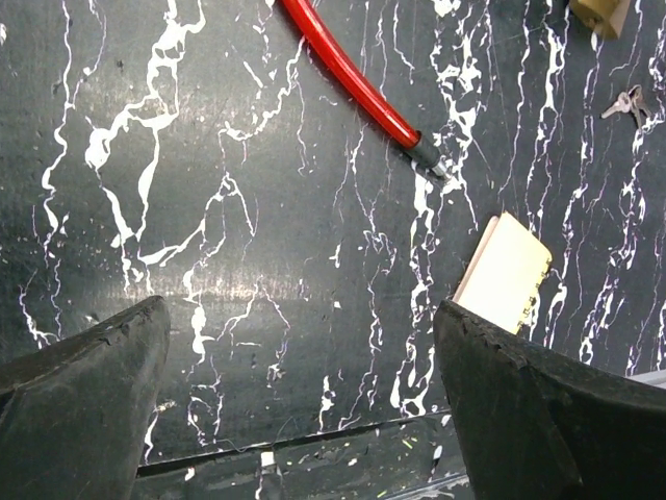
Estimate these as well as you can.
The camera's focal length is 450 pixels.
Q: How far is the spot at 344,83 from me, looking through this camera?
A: 285 mm
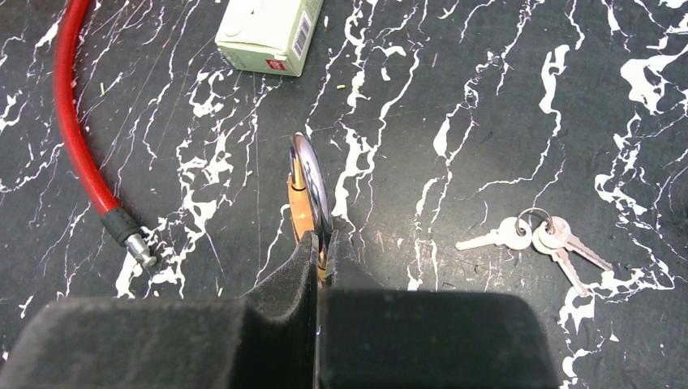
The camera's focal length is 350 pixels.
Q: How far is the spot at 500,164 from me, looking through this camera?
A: 223 mm
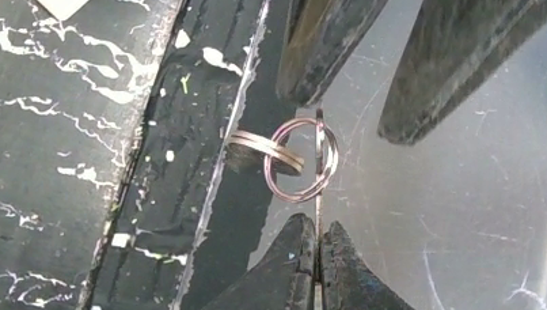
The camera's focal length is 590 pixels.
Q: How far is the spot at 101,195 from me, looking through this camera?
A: 456 mm
